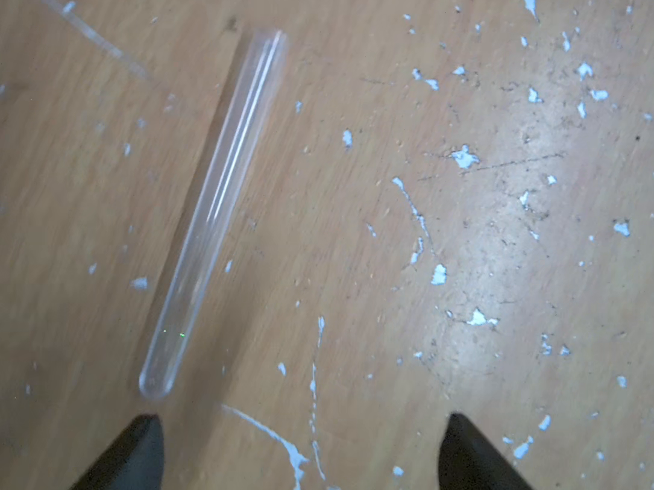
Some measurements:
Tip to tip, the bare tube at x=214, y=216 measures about 15.7 cm.
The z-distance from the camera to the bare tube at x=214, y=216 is 17.5 cm.
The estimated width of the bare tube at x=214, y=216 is 2.1 cm.
